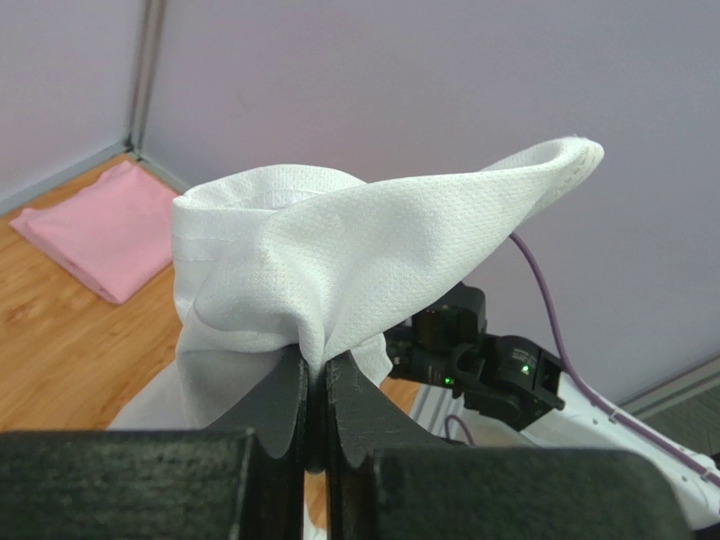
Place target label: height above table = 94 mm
distance from camera to point <299, 108>?
772mm
Less than 200mm between the lens and the spot at <330, 259>? Answer yes or no.
yes
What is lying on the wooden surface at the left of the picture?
It is a folded piece of pink fabric.
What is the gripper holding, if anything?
The gripper is holding a piece of white fabric.
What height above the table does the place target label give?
94 mm
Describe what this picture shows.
A dark gripper pinches a bunched white cloth above a wooden surface, with a folded pink cloth on the left, pale panels behind, and a white and black robot arm with a purple cable on the right.
